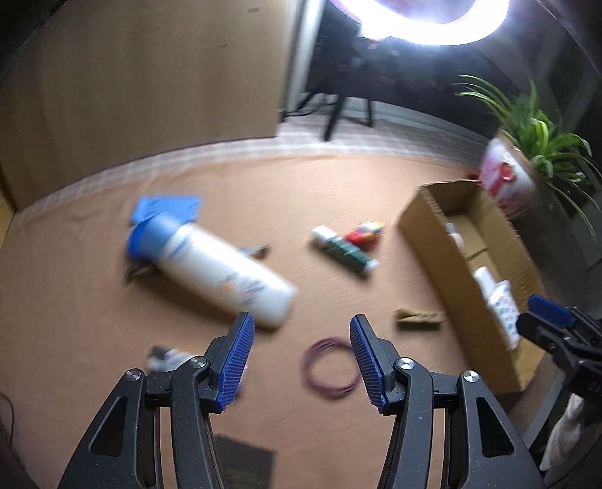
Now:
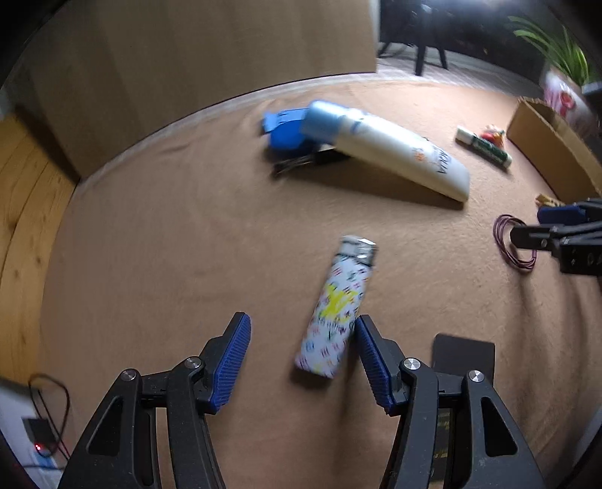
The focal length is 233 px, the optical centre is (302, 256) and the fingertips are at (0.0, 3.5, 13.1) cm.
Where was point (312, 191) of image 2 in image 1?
[149, 300]
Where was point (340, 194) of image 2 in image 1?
[166, 307]
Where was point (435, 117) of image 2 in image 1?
[308, 207]
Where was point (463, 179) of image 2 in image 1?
[275, 307]
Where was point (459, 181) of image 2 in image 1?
[267, 309]
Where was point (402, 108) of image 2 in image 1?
[272, 196]
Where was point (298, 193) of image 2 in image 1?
[139, 300]
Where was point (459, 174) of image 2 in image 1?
[270, 301]
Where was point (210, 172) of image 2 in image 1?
[92, 258]
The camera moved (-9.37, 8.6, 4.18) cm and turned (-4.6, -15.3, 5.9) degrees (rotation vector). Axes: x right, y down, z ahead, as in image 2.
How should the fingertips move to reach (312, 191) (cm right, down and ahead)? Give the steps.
In image 1: (149, 300)
Lens distortion: too large to triangulate
Depth: about 17.0 cm
Right of the camera = (x - centre x) * depth / focal length = (312 - 302) * 17.0 / 233 = 0.7 cm
Down from the camera = (y - centre y) * depth / focal length = (191 - 256) * 17.0 / 233 = -4.7 cm
Offset = (right, down, depth) - fingertips = (0.7, -4.7, 17.0) - (0.0, 3.5, 13.1) = (0.7, -8.2, 3.9) cm
Would closing now pinch that exact spot? no
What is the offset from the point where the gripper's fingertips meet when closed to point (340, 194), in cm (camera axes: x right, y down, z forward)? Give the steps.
In image 1: (166, 307)
Lens distortion: too large to triangulate
Depth: about 16.6 cm
Right of the camera: about 2.9 cm
Down from the camera: about -4.6 cm
Offset = (right, down, depth) - fingertips = (2.9, -4.6, 16.6) - (0.0, 3.5, 13.1) = (2.9, -8.1, 3.5) cm
Would closing now pinch that exact spot? no
